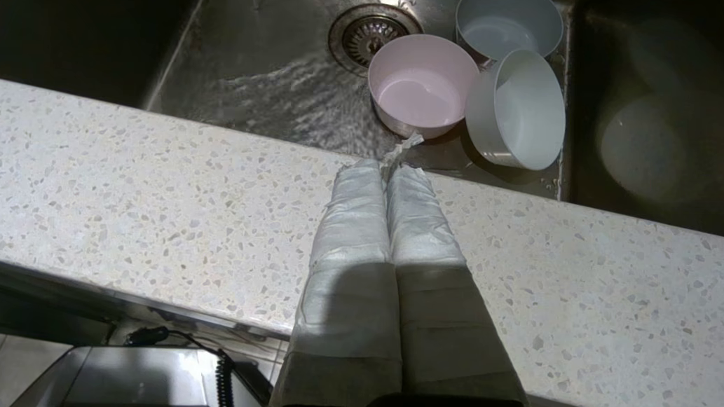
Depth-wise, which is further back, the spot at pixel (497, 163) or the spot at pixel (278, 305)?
spot at pixel (497, 163)
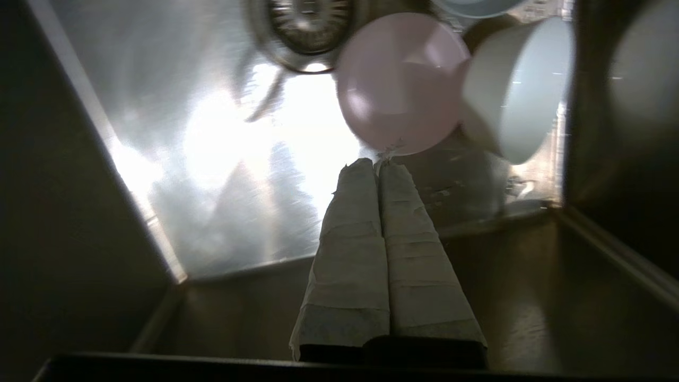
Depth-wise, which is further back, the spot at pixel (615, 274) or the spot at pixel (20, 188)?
spot at pixel (615, 274)
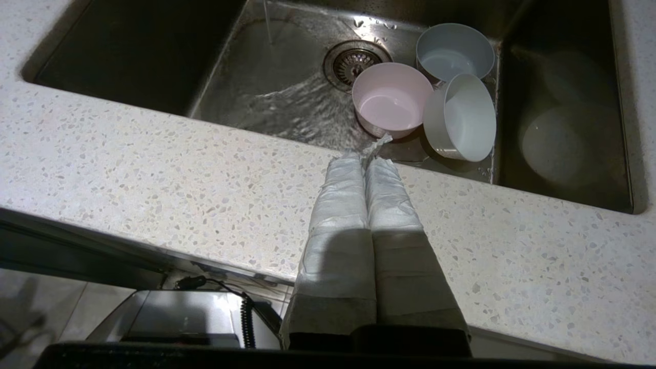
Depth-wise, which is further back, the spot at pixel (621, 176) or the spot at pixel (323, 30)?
spot at pixel (323, 30)
